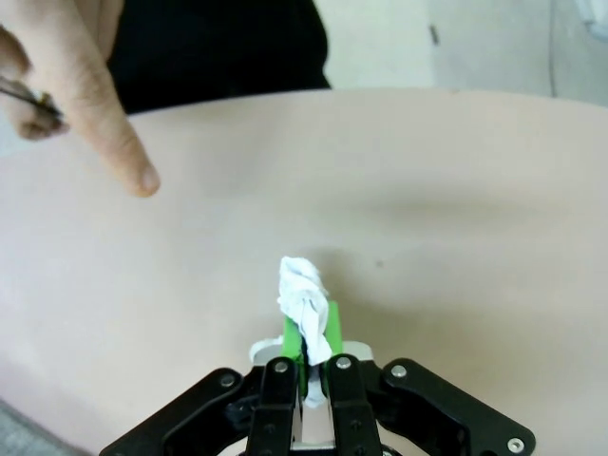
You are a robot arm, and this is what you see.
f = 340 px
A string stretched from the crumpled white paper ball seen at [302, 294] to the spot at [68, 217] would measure 21.2 centimetres.
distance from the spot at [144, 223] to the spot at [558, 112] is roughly 26.3 centimetres
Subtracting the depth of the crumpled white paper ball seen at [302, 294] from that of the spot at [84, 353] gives 8.9 centimetres.
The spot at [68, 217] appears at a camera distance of 23.2 centimetres.
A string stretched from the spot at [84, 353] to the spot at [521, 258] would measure 30.1 centimetres.
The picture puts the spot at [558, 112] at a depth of 15.1 centimetres.
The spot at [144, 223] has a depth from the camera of 21.1 centimetres.
